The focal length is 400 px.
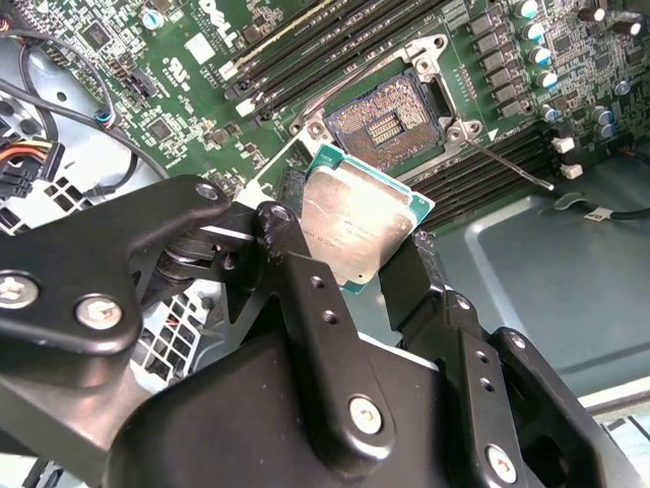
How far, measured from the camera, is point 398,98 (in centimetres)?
23.5

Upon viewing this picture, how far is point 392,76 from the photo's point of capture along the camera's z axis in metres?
0.229

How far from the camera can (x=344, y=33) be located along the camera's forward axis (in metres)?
0.217

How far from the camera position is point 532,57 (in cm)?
22.0

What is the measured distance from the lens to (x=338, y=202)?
142 millimetres

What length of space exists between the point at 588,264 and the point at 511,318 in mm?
52

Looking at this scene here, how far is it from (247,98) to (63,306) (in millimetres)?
189

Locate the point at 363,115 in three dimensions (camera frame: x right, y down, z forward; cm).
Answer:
(2.4, -7.6, 24.1)

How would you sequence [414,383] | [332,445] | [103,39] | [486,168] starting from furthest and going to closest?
[486,168] > [103,39] > [414,383] > [332,445]

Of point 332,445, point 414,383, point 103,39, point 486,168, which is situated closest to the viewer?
point 332,445

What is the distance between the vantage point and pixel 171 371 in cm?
28.6

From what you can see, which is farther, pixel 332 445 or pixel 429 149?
pixel 429 149

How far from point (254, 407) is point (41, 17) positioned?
0.257 metres

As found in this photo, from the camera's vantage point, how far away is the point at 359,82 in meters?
0.232

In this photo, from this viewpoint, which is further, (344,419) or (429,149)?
(429,149)

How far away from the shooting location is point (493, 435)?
0.072 metres

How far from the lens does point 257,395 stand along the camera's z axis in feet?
0.218

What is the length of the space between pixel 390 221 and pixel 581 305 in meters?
0.128

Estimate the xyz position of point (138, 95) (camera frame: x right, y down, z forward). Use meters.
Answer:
(-0.111, -0.088, 0.240)

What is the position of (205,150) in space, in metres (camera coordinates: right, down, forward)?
(-0.076, -0.059, 0.259)

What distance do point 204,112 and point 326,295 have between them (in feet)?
0.648

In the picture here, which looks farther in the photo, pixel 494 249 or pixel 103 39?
pixel 494 249

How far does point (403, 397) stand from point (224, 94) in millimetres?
212
